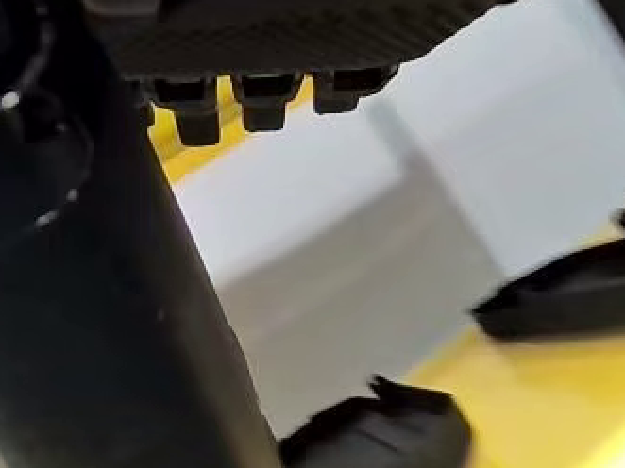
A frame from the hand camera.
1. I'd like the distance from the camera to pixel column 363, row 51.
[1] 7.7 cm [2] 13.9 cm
1
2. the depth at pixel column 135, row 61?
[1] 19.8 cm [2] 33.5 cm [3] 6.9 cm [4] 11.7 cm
3
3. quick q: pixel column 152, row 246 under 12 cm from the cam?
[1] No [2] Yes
2
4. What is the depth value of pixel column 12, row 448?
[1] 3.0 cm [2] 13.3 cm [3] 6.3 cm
3
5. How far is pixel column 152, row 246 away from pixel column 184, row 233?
0.8 cm
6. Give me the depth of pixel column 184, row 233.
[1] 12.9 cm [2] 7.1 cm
2
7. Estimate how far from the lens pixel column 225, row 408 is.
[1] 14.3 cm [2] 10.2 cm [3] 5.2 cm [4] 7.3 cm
4
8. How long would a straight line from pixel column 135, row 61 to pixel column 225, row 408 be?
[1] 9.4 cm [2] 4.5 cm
2
